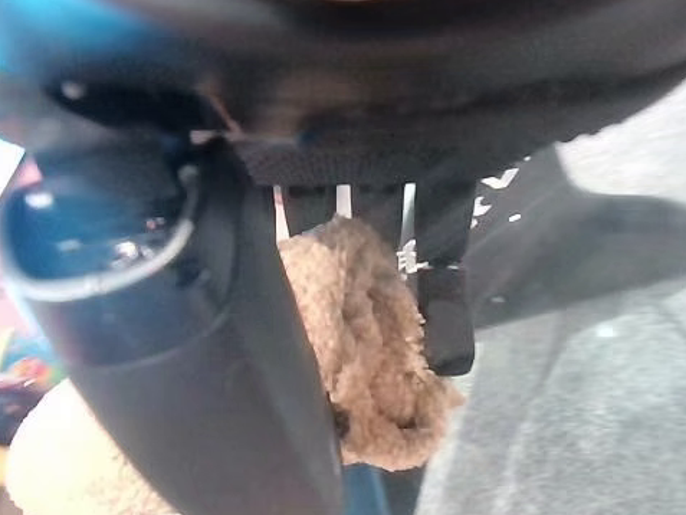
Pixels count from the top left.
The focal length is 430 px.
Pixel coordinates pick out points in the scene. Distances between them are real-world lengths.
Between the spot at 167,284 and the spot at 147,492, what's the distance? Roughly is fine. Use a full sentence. The spot at 167,284 and the spot at 147,492 sit about 0.07 m from each other.
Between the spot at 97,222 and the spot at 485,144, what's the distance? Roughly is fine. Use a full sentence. The spot at 97,222 and the spot at 485,144 sit about 0.06 m from each other.
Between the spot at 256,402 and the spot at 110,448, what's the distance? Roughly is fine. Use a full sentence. The spot at 256,402 and the spot at 110,448 sit about 0.06 m from each other.
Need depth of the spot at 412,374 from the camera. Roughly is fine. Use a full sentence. The distance between the lens and the spot at 412,374 is 0.11 m.
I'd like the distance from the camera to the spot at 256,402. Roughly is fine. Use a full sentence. The spot at 256,402 sits 0.08 m from the camera.
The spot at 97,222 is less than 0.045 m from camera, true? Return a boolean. False
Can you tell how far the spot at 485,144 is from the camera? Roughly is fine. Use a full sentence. From the lens, the spot at 485,144 is about 0.07 m away.
